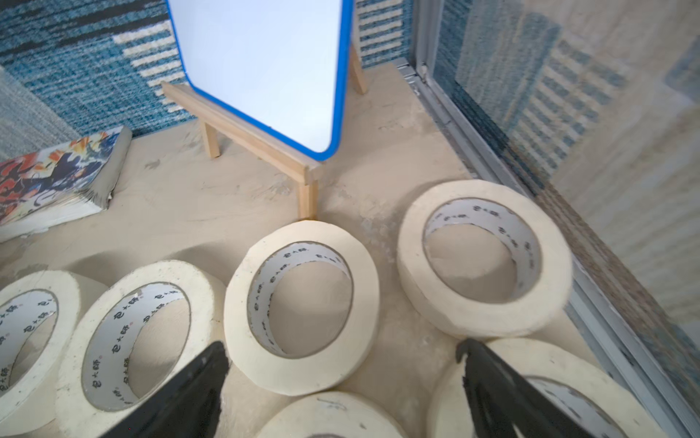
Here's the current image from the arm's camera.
### If the camera were pointing due north, would the removed roll located at [96, 399] be west or east of the masking tape roll located at [310, 241]?
west

### If the removed roll located at [96, 399] and the comic book located at [57, 183] were towed in a line straight toward the camera, would the removed roll located at [96, 399] be in front?
yes

### A scanner reads this picture one horizontal line at a time, beginning with the bottom line. Which of the masking tape roll located at [310, 241] or the removed roll located at [96, 399] does it reach first?
the removed roll

### To blur out the comic book located at [57, 183] for privacy, which half of the image should I blur, right or left?
left

### If the photo were flipped upside down, which of the removed roll located at [96, 399] or the comic book located at [57, 183] would end up nearer the bottom edge?
the comic book

### If someone pokes the right side of the masking tape roll located at [310, 241] from the camera's perspective, does it slide closer or farther with respect to the removed roll located at [96, 399]?
closer

